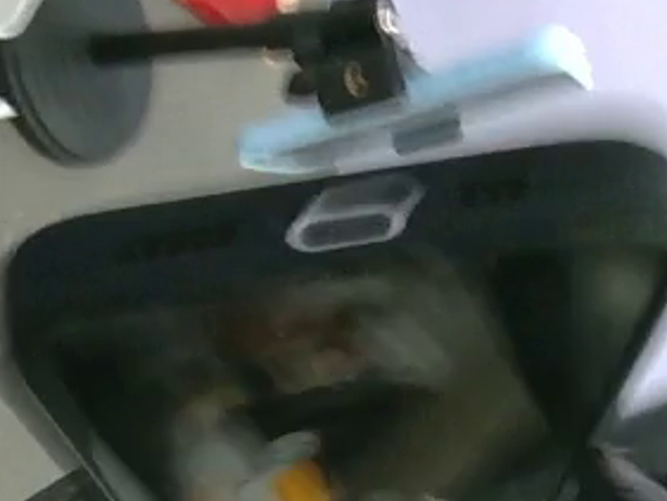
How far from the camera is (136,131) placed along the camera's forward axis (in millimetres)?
518

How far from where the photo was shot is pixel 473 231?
88 millimetres

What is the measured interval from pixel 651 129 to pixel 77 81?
47.0 centimetres

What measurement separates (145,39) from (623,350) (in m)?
0.391

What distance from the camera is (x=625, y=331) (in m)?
0.105

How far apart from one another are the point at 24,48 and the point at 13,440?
0.185 metres

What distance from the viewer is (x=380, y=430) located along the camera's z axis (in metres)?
0.122

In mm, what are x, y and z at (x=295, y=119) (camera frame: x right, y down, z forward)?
(-16, -54, 402)

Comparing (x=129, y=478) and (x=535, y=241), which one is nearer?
(x=535, y=241)

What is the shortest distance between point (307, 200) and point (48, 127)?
0.388 m

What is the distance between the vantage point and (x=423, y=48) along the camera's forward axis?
808mm

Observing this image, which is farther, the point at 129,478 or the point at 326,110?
the point at 326,110

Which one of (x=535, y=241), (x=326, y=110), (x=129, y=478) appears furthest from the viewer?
(x=326, y=110)

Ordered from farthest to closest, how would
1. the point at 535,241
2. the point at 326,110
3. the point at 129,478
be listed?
the point at 326,110, the point at 129,478, the point at 535,241

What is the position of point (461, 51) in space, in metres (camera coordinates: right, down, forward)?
(0.107, -0.164, 0.796)

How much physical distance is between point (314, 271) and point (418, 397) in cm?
3.3

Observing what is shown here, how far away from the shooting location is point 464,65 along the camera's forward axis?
0.375m

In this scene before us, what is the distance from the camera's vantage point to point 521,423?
0.123 metres

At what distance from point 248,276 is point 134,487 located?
0.050 m

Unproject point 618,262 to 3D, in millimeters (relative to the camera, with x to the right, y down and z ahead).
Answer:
(28, 1, 91)

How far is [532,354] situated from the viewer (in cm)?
10.6

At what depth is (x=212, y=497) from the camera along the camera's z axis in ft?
0.436
